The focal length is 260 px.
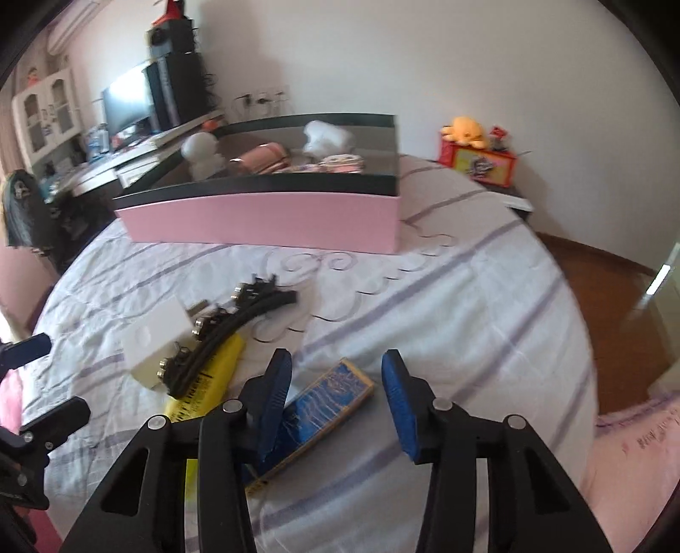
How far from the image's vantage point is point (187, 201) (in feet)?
0.58

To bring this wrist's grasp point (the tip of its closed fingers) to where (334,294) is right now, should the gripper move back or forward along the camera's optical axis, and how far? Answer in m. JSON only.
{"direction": "forward", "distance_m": 0.029}

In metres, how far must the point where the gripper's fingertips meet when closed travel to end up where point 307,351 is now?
0.02

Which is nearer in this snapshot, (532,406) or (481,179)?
(532,406)

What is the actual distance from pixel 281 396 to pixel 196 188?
0.536ft

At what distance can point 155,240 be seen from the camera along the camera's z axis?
0.22m

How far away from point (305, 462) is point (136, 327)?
0.12 m

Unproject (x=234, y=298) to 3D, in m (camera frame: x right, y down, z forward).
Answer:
(-0.056, 0.004, 0.139)

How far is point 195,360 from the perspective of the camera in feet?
0.37

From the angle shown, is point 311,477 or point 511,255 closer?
point 311,477

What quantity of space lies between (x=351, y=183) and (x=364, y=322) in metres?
0.08

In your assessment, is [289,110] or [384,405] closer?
[384,405]

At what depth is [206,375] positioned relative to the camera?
0.377 ft

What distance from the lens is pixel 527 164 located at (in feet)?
3.21

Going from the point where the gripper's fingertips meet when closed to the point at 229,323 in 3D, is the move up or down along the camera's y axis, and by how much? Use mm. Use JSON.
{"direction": "up", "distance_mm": 19}

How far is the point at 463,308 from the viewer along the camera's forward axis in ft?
0.47

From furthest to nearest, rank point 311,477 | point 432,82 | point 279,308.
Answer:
point 432,82 → point 279,308 → point 311,477

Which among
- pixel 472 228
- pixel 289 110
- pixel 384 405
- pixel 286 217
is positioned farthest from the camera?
pixel 289 110

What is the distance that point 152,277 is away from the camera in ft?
0.59

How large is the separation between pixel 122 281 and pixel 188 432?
19.7 centimetres

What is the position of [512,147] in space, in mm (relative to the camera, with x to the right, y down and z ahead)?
(896, -724, 945)

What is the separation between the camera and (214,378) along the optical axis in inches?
4.53

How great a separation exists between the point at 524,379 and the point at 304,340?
0.12 m

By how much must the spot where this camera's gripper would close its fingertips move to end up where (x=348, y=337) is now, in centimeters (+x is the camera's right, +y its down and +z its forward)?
(0.6, -1.2, 0.7)

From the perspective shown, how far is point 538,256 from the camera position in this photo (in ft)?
0.56

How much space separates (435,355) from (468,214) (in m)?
0.15

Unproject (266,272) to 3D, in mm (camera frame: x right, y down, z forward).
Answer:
(-47, -13, 176)
